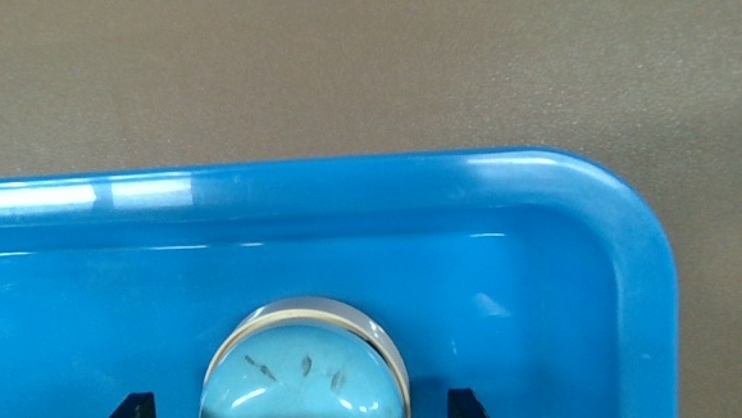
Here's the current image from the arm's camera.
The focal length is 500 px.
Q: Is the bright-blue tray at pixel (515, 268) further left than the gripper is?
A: no
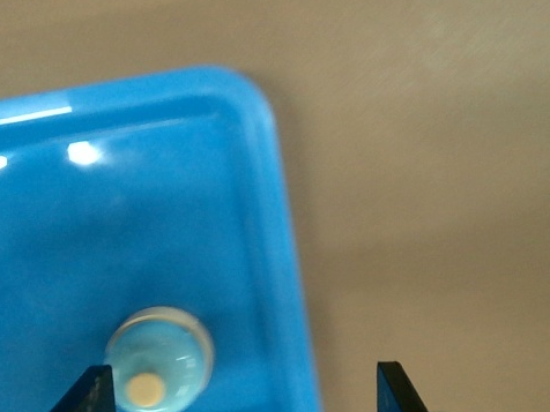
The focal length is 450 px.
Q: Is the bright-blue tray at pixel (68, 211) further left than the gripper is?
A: yes
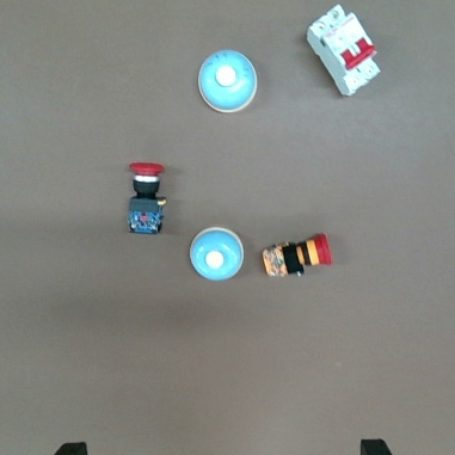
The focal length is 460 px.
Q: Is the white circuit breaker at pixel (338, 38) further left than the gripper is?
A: no
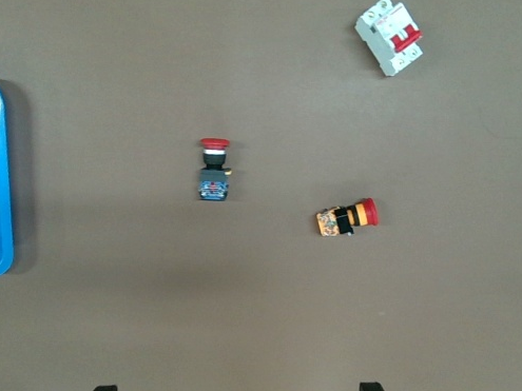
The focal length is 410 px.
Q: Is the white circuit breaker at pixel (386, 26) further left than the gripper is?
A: no
